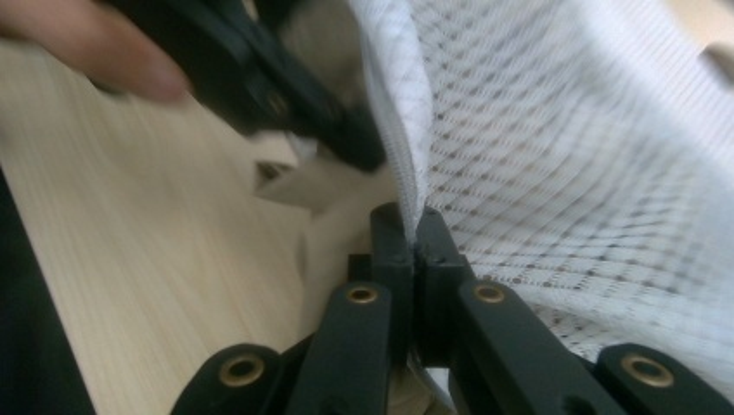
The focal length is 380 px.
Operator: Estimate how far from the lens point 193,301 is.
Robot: 7.5 inches
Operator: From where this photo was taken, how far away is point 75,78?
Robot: 9.2 inches
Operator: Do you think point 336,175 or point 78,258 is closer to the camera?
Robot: point 336,175
